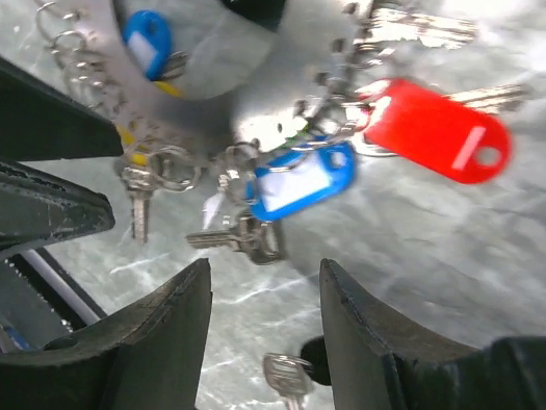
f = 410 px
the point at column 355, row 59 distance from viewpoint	14 centimetres
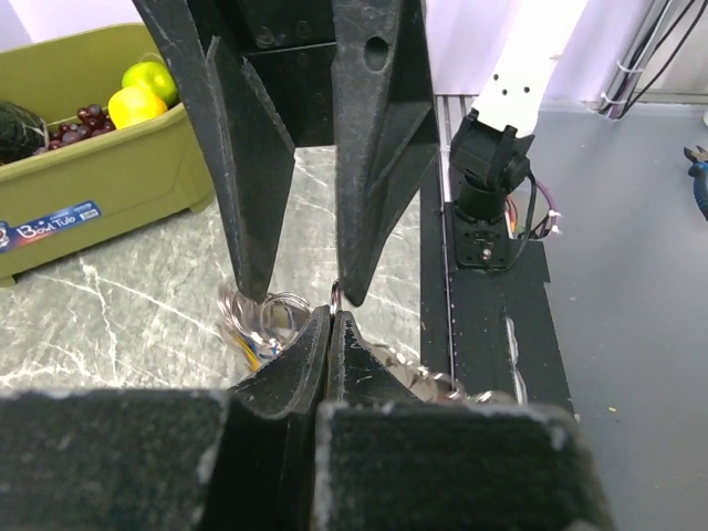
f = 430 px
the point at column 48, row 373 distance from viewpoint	48 centimetres
